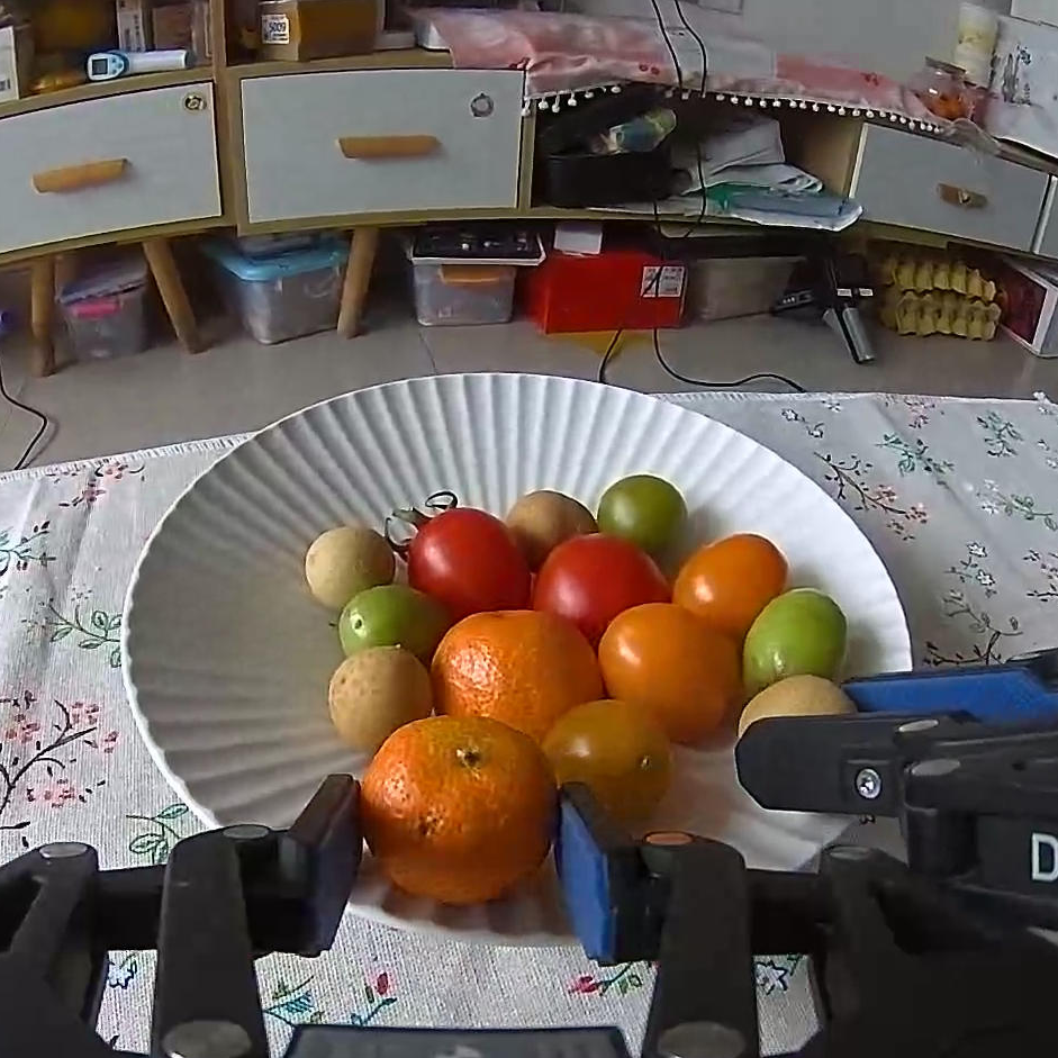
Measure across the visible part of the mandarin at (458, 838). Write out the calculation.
Actual span ≈ 3.4 cm
Endpoints: (458, 716), (458, 905)
Span in pixels = 905 − 716 = 189 px
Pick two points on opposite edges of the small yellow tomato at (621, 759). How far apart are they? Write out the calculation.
Actual span ≈ 2.8 cm
Endpoints: (562, 717), (667, 793)
Span in pixels = √((667 − 562)² + (793 − 717)²) = 130 px
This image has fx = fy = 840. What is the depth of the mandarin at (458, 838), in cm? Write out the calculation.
Distance = focal length × actual span / span in pixels = 840 × 3.4 / 189 = 15.1 cm
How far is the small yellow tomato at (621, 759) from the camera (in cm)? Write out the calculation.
Distance = focal length × actual span / span in pixels = 840 × 2.8 / 130 = 18.1 cm
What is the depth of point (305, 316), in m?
1.131
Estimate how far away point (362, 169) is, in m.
0.959
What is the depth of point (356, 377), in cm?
106.9
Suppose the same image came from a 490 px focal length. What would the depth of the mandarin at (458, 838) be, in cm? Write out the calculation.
Distance = focal length × actual span / span in pixels = 490 × 3.4 / 189 = 8.8 cm
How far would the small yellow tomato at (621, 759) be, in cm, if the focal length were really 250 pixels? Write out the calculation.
Distance = focal length × actual span / span in pixels = 250 × 2.8 / 130 = 5.4 cm
